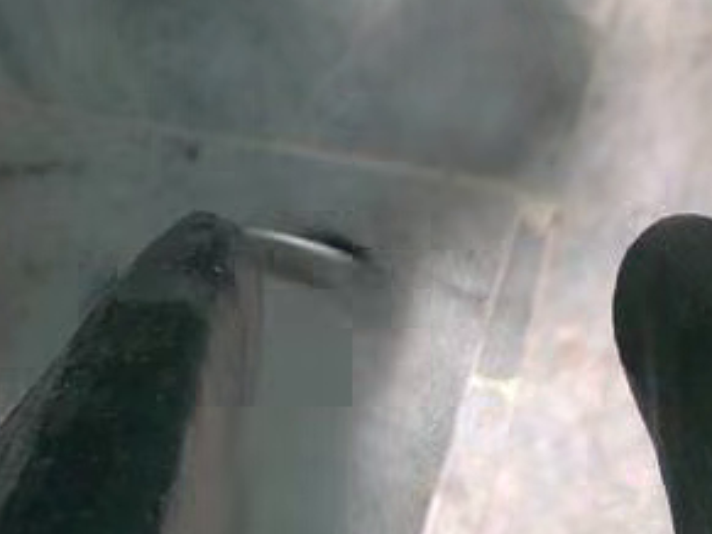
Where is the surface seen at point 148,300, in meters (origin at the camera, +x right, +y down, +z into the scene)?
(-0.016, 0.002, 0.077)

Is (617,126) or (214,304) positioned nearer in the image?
(214,304)

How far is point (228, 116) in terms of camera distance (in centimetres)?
63.3

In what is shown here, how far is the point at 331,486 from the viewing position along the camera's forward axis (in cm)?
65.7

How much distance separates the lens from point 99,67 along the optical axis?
63.0 cm

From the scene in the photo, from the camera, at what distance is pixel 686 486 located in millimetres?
84

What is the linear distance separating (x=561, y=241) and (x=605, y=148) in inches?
2.60

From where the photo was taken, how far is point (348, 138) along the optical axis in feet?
2.08

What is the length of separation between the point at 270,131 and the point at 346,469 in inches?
8.82

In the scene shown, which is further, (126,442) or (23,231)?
(23,231)

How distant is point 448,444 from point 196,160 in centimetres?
24.5

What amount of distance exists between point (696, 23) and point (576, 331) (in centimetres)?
21.3

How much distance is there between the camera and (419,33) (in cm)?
62.9

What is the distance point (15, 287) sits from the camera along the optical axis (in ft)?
2.10

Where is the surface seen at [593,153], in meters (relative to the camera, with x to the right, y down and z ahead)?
(0.152, -0.074, 0.637)

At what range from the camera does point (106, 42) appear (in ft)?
2.06

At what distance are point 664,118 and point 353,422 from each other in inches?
11.02

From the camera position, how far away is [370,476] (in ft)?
2.15

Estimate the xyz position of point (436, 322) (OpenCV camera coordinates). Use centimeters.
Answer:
(5.2, 3.5, 64.7)

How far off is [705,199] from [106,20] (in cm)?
40.2
